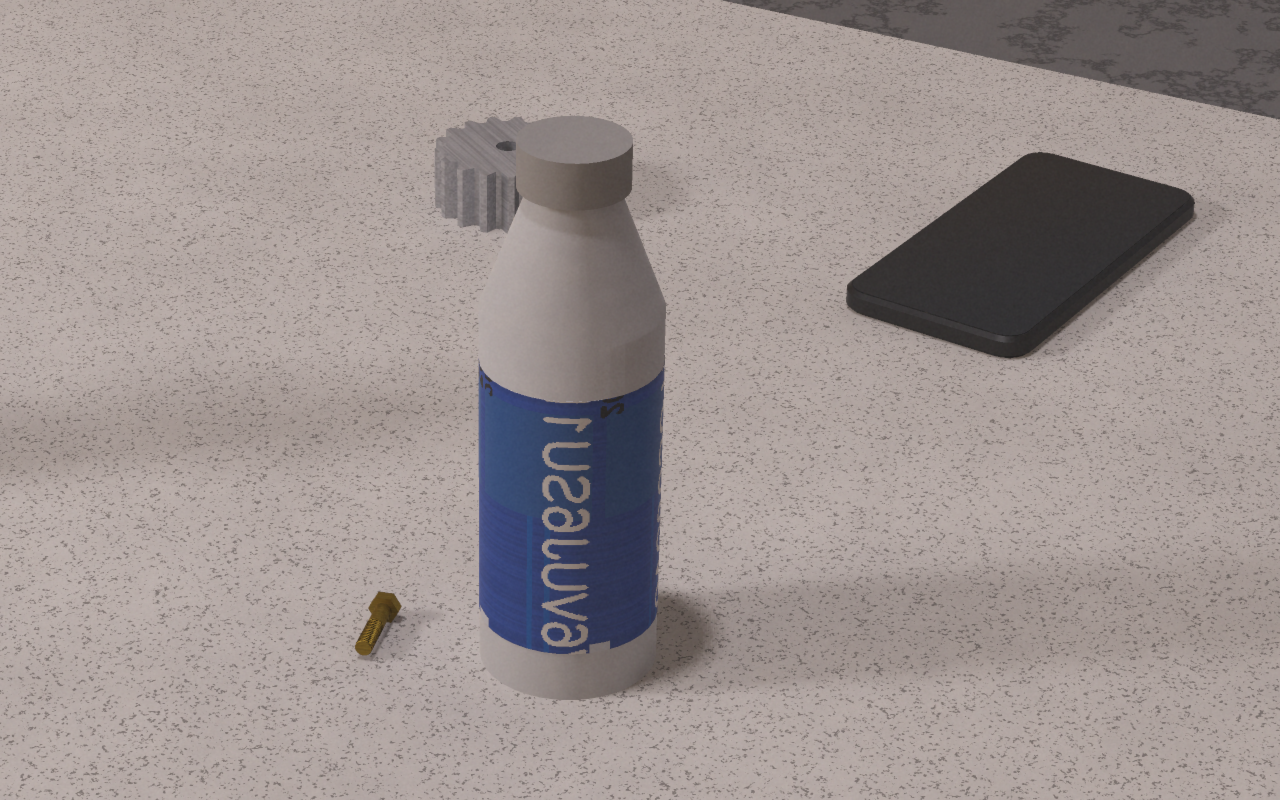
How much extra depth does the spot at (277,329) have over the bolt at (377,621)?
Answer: 0.165 m
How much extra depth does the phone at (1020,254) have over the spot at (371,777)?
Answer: 0.263 m
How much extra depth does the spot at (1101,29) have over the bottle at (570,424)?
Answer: 2.414 m
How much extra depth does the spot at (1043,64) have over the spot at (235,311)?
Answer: 2.089 m
